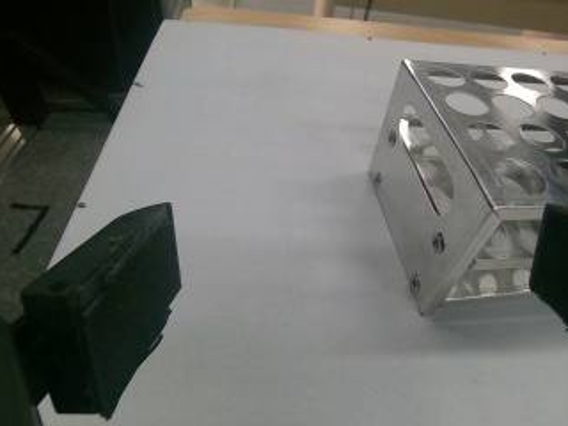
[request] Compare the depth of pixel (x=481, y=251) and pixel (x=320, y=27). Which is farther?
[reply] pixel (x=320, y=27)
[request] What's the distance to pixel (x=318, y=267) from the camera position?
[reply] 189 mm
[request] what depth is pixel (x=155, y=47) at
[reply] 335 mm
